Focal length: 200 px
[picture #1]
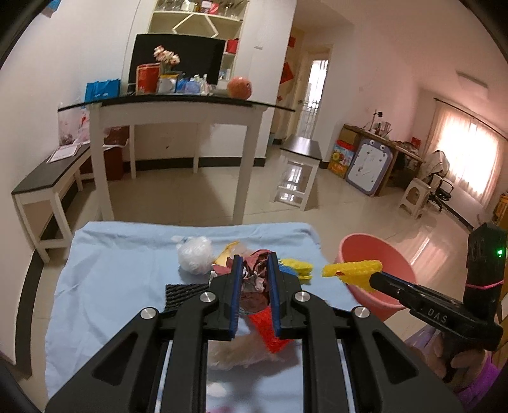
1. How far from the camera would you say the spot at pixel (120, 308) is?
8.2 inches.
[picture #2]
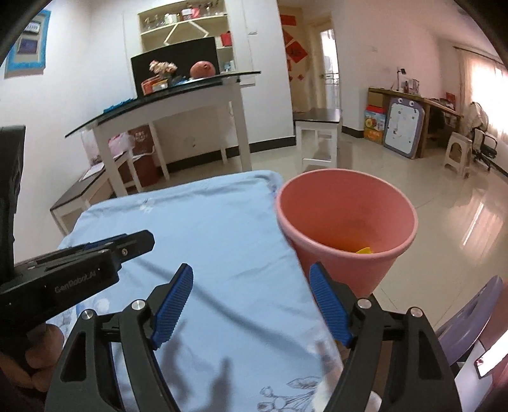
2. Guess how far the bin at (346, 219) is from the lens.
14.9 inches.
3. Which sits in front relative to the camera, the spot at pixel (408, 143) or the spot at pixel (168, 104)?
The spot at pixel (168, 104).
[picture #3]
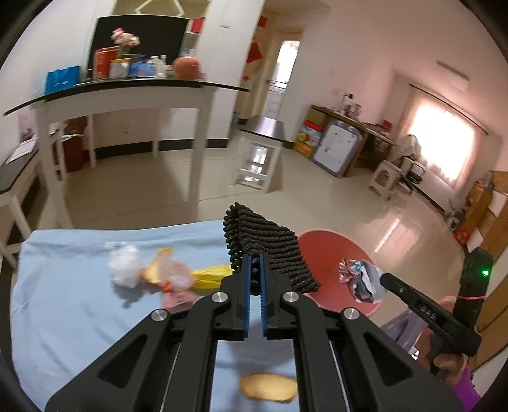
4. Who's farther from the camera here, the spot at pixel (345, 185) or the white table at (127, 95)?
The spot at pixel (345, 185).
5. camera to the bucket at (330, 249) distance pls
17.4 inches.
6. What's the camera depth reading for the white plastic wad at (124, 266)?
8.6 inches.
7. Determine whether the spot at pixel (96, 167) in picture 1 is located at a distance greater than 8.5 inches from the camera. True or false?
True.
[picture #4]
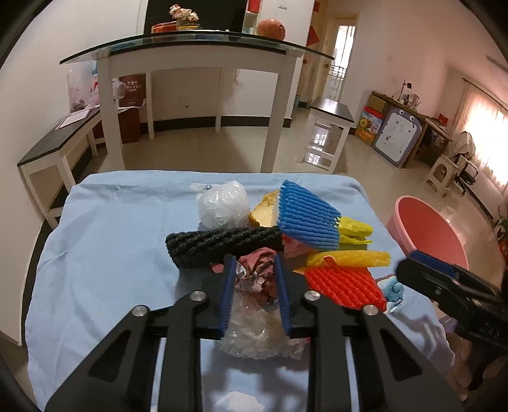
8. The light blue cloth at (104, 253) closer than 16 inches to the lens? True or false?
True.
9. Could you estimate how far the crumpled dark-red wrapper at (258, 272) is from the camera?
4.7 inches.
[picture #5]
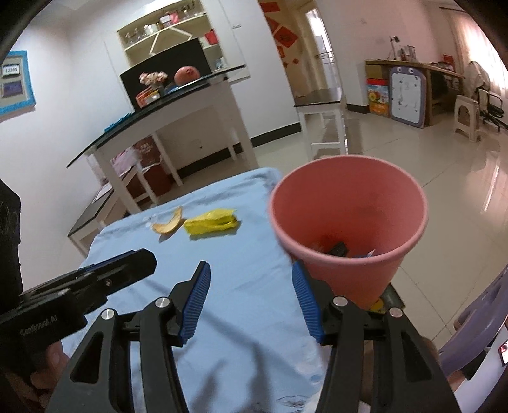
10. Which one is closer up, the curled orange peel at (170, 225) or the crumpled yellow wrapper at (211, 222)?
The crumpled yellow wrapper.
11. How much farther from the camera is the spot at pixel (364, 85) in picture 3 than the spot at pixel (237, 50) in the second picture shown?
52.7 inches.
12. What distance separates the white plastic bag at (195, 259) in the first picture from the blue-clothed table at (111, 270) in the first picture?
6.2 inches.
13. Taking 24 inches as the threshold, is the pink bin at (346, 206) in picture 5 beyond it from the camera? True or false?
False.
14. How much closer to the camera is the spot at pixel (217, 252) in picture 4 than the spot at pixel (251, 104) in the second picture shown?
64.4 inches.
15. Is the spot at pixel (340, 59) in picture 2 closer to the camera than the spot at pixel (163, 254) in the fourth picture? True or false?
False.
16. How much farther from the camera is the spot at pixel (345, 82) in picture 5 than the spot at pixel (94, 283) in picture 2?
77.2 inches.
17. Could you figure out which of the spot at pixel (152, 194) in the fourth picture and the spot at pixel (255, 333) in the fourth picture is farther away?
The spot at pixel (152, 194) in the fourth picture.
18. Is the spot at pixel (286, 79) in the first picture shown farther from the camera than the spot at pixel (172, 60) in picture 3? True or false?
True.
